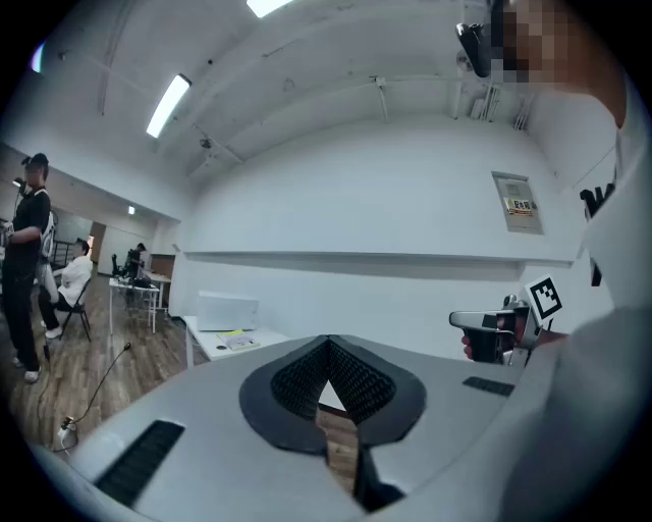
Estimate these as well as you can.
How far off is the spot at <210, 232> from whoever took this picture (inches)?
I'd say 81.8 inches.
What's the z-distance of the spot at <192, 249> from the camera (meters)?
The spot at <192, 249> sits about 2.283 meters away.
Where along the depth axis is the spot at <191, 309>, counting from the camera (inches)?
Approximately 89.0 inches.
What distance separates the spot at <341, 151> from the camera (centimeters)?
Approximately 141.3 centimeters.
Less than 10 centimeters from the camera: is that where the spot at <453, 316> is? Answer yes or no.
no
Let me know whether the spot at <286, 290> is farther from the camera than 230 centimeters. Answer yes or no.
no
